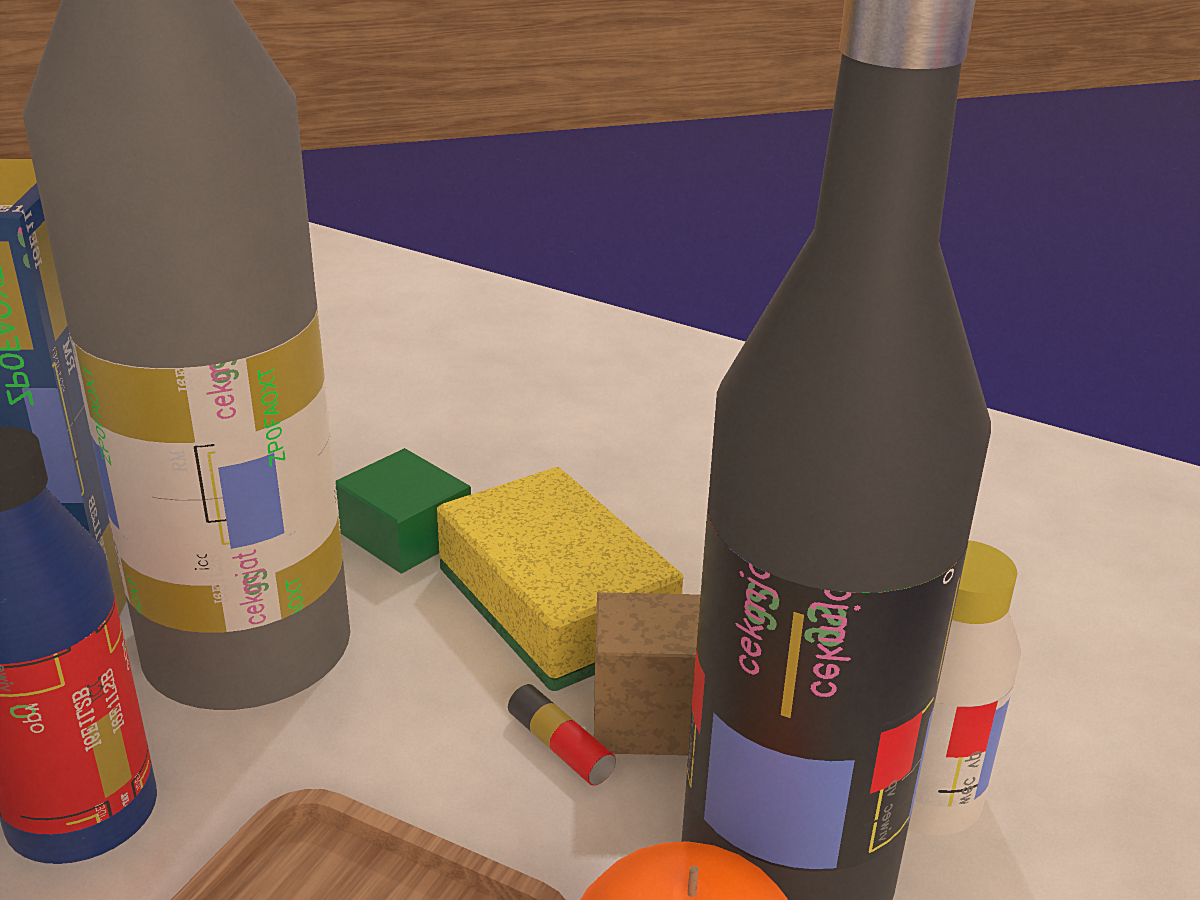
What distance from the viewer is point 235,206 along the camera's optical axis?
0.419 m

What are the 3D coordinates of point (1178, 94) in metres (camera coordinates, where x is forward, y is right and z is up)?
(3.669, 1.647, 1.012)

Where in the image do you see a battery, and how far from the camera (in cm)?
[562, 734], 49.1 cm

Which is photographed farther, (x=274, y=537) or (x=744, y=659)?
(x=274, y=537)

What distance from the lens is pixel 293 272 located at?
1.476 feet

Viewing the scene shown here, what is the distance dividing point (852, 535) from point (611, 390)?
0.422 m

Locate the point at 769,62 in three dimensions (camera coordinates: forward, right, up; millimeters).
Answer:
(3354, 441, 1009)

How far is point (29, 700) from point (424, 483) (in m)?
0.229

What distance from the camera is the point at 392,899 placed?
0.437 meters

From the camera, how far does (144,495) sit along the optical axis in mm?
467

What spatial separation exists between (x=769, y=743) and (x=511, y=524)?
0.215 m

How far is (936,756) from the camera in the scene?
45.0 cm

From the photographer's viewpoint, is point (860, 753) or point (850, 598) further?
point (860, 753)

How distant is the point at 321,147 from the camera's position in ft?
10.184

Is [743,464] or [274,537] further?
[274,537]

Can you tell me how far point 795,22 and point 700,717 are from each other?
3.180m

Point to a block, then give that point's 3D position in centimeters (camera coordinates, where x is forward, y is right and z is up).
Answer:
(396, 507), at (59.0, -9.3, -2.6)

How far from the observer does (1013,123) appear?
340.0 centimetres

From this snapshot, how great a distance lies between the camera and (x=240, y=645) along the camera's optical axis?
0.502 meters
